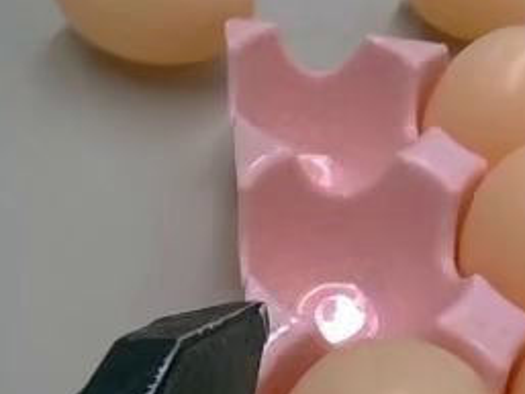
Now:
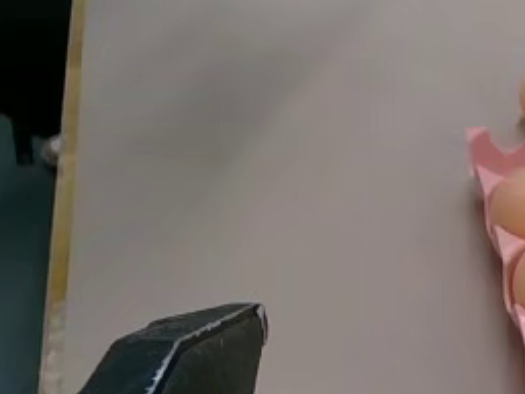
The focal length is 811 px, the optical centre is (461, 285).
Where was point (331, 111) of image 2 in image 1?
out of view
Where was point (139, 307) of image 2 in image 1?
out of view
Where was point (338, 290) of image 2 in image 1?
out of view
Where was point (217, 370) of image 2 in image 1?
on the gripper
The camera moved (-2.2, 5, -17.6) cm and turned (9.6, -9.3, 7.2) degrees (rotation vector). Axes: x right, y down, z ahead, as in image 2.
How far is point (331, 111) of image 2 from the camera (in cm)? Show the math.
Same point in image 1: out of view, so can't triangulate
Depth by eye: about 43.7 cm
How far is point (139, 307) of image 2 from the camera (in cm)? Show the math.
Same point in image 1: out of view, so can't triangulate
Depth by eye: about 31.3 cm
